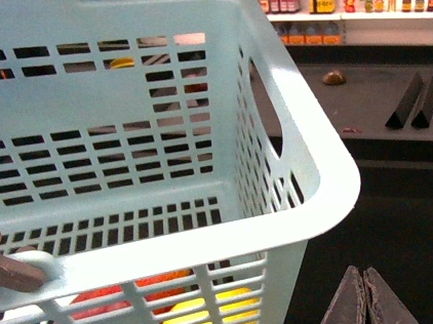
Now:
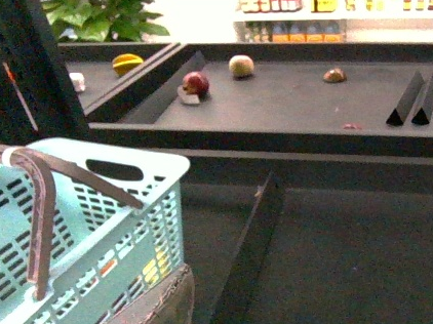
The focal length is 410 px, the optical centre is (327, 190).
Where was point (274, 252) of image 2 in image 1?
hidden
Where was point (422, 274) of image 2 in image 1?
[422, 281]
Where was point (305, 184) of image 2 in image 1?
hidden
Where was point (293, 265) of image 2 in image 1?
hidden
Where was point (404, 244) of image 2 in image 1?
[405, 250]
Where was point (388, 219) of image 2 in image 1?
[388, 225]
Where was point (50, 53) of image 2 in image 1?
hidden
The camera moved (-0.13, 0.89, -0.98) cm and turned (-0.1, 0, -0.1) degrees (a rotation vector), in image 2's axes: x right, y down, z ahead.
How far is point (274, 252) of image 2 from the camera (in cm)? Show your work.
Match in image 1: hidden, so can't triangulate
Depth ≈ 69.8 cm
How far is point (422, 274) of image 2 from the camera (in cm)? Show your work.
Match in image 1: (422, 281)
Lens distortion: small
With the camera's turn undone = (422, 281) rotated by (0.1, 0, 0.1) degrees = (422, 280)
Parallax in y = 280 - 274 = 6 px, too small to triangulate
Depth ≈ 64.7 cm
